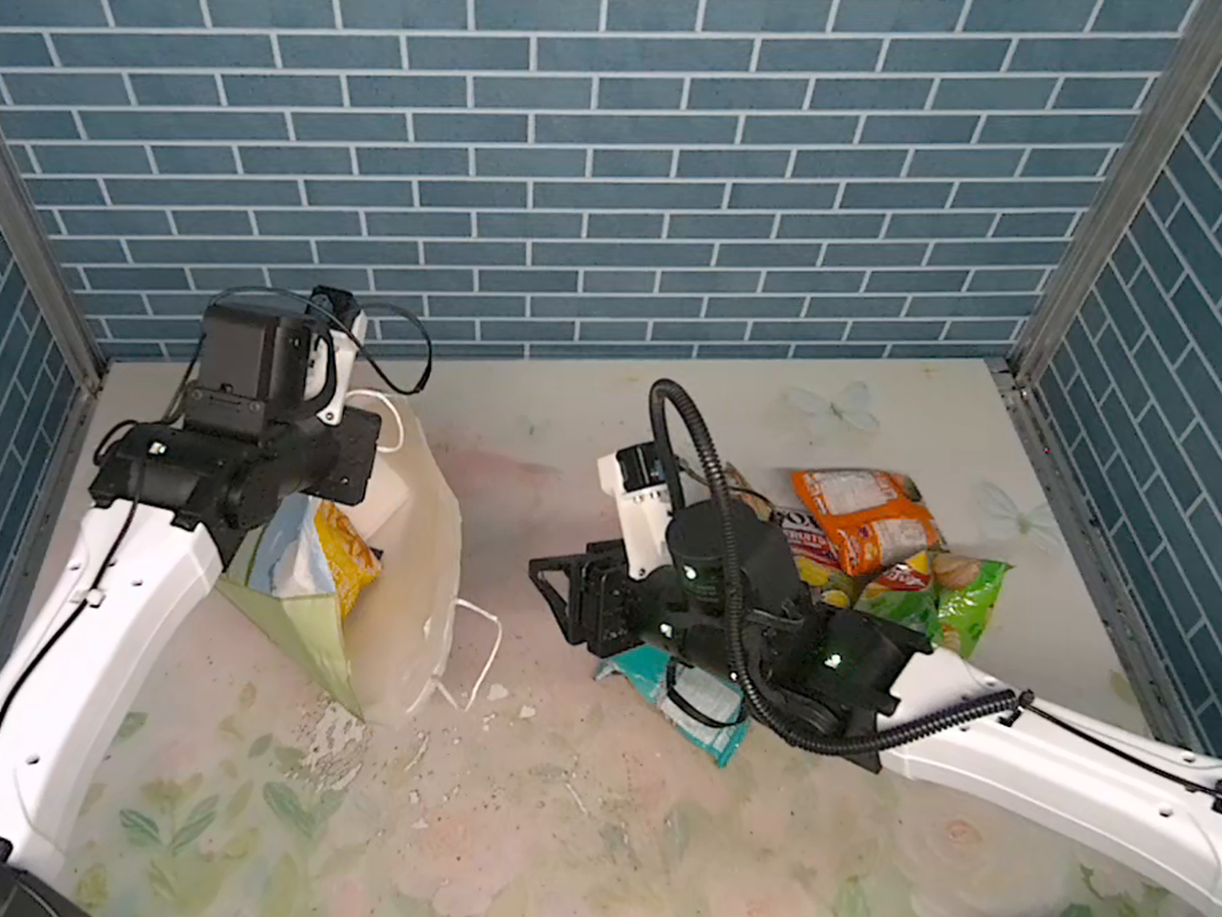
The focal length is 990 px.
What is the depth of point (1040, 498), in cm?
112.7
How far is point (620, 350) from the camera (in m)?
1.287
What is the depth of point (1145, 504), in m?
1.058
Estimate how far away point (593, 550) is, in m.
0.789
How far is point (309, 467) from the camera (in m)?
0.665
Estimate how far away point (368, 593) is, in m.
0.965
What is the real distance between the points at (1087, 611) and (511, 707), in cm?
61.1
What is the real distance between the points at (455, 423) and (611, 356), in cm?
24.1
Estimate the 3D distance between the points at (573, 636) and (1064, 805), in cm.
31.9
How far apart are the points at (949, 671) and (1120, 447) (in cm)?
72.0
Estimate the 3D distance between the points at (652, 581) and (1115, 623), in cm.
65.0
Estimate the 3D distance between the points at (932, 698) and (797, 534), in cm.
51.1
